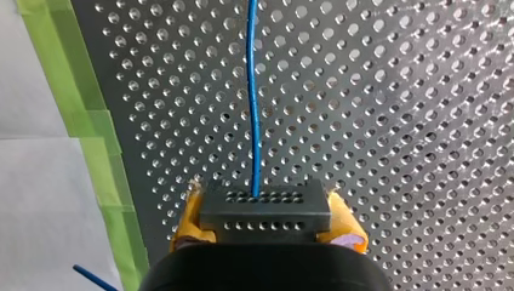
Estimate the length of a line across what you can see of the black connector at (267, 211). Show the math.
True size ~ 4.1 cm
Edges: (200, 211), (329, 211)
Size in pixels = 329 - 200 = 129 px
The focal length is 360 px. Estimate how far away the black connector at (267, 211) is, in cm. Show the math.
Distance = focal length * true size / size in pixels = 360 * 4.1 / 129 = 11.4 cm
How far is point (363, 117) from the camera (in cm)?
32.4
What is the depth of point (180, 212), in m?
0.392
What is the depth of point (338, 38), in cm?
30.0
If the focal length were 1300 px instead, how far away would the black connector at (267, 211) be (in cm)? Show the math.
Distance = focal length * true size / size in pixels = 1300 * 4.1 / 129 = 41.3 cm
